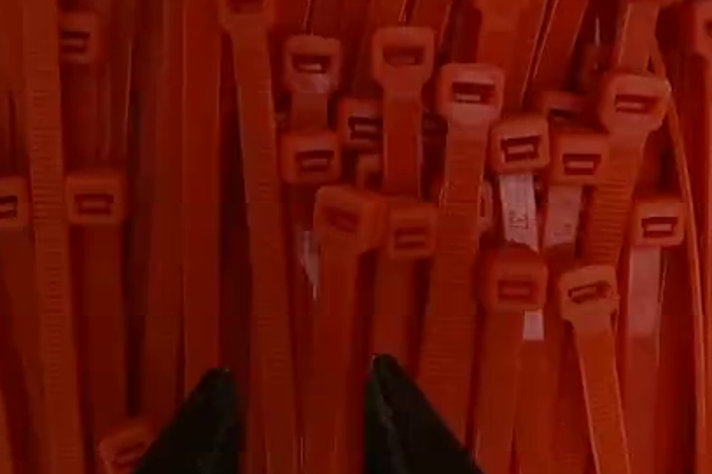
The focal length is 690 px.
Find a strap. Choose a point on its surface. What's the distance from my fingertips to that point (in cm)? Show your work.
Where the fingertips would meet: at (303, 397), depth ≈ 9.5 cm
Strap: at (469, 90), depth ≈ 10.1 cm
Forward = object depth − fingertip depth = 10.1 − 9.5 = 0.6 cm
Right of the fingertips ≈ 2.5 cm
Down from the fingertips ≈ -4.3 cm
Distance = √(forward² + right² + down²) = √(0.6² + 2.5² + (-4.3)²) = 5.0 cm
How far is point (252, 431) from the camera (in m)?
0.113
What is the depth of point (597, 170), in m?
0.102
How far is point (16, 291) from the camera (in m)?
0.110
